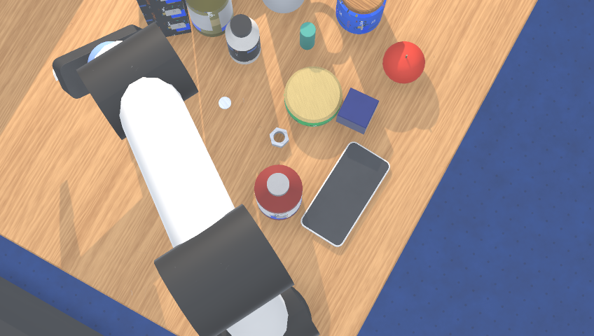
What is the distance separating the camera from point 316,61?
1510 mm

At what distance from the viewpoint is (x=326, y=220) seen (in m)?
1.463

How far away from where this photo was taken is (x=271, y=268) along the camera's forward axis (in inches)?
39.91

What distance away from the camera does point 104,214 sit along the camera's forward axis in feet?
4.824

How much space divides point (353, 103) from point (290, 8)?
178 mm

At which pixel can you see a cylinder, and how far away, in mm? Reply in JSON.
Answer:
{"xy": [307, 36], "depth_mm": 1447}

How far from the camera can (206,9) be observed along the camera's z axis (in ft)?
4.546

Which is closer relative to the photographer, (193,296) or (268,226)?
(193,296)

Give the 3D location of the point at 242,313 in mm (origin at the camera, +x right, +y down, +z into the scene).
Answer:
(-56, 149, 1031)

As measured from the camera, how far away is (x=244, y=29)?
139.2cm

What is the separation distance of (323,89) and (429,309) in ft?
2.664

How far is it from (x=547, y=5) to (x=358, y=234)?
3.300 ft

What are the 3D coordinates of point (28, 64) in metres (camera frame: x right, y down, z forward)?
(-0.402, -0.156, 1.506)

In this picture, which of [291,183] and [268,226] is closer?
[291,183]

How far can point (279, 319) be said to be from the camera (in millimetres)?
1197

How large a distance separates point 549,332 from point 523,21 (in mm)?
844

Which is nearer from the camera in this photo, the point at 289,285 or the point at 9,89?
the point at 289,285

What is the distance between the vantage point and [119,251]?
1462 mm
